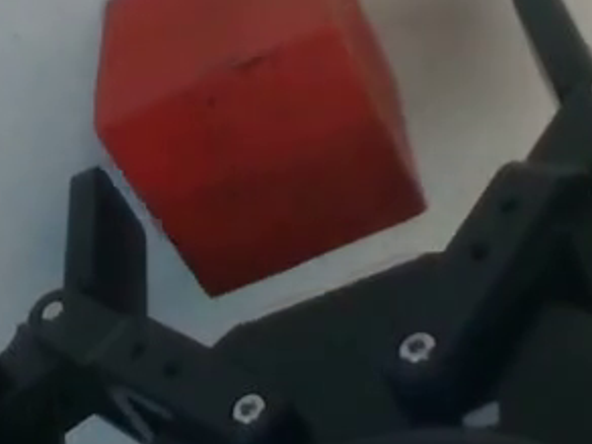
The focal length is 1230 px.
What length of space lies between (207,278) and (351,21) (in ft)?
0.19

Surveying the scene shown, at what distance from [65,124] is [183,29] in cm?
5.8

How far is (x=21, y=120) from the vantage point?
282mm

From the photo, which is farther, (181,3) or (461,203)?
(461,203)

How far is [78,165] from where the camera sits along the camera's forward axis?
29.1 cm

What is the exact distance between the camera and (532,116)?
11.49 inches

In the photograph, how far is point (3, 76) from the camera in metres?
0.28

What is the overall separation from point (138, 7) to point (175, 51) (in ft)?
0.08

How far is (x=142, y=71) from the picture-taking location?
23.3 cm

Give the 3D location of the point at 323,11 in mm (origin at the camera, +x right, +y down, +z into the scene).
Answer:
(5, -37, 219)

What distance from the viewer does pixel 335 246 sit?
0.25 m

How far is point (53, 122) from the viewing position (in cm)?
28.3

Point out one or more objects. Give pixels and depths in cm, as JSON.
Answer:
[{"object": "cube", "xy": [254, 96], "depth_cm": 22.4}]

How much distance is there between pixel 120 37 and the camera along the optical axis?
9.72 inches

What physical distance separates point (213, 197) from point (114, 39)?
4.0 centimetres

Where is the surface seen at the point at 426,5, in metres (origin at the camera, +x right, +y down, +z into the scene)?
(0.028, -0.046, 0.271)
